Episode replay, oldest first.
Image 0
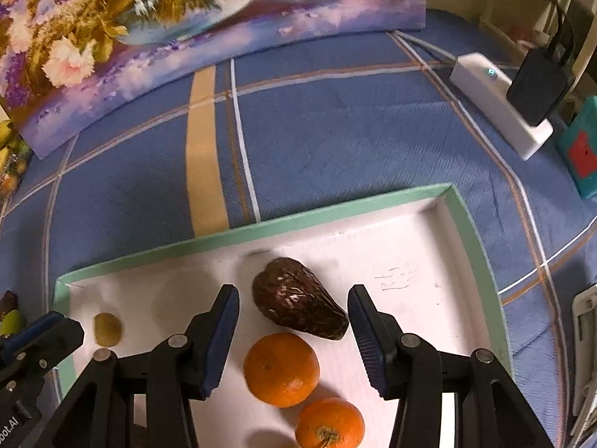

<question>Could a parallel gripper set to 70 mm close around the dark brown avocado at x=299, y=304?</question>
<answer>Yes.</answer>
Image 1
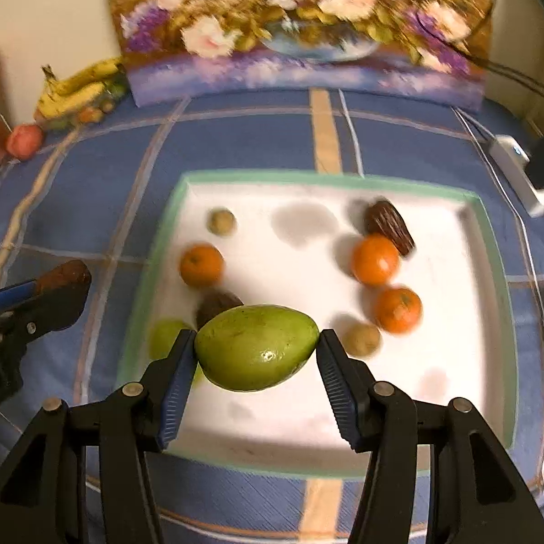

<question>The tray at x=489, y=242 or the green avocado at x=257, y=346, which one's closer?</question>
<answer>The green avocado.</answer>
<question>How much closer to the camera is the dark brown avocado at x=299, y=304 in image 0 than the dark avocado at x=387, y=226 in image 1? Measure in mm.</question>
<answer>82 mm.</answer>
